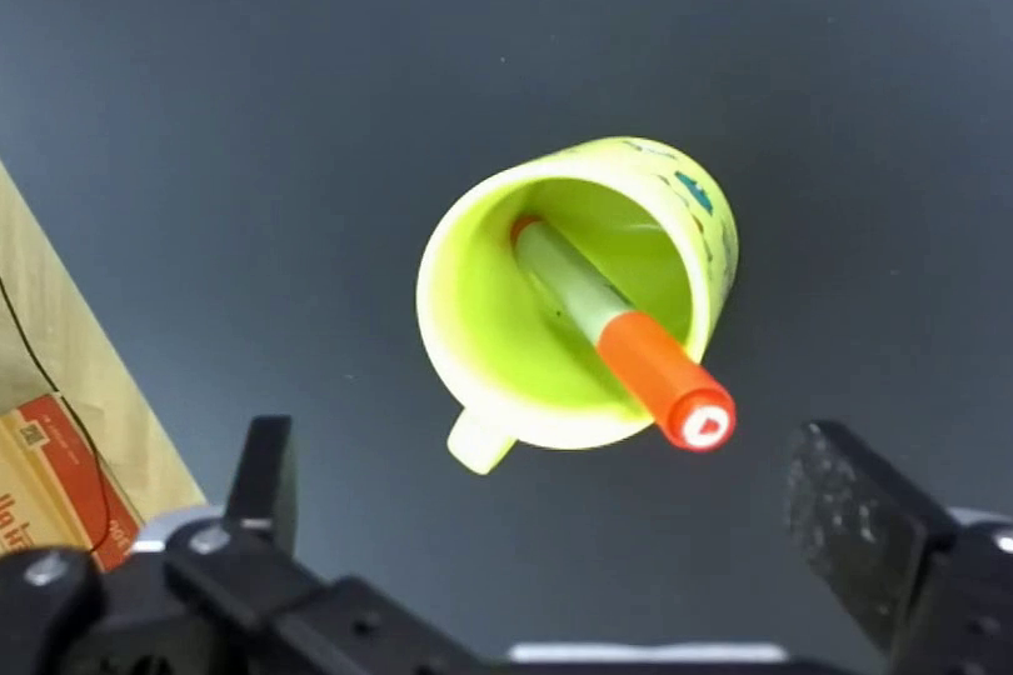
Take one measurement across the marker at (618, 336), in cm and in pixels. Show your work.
Real span ~ 1.8 cm
Opposite edges: (599, 356), (643, 312)
Span in the image = sqrt((643 - 599)**2 + (356 - 312)**2) = 62 px
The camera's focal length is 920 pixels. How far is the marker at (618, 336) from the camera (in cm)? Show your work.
Distance from the camera = focal length * real span / span in the image = 920 * 1.8 / 62 = 26.7 cm
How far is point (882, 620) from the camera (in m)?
0.132
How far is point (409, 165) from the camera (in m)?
0.374
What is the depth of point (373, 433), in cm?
42.1
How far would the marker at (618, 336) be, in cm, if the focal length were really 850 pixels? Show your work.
Distance from the camera = focal length * real span / span in the image = 850 * 1.8 / 62 = 24.7 cm
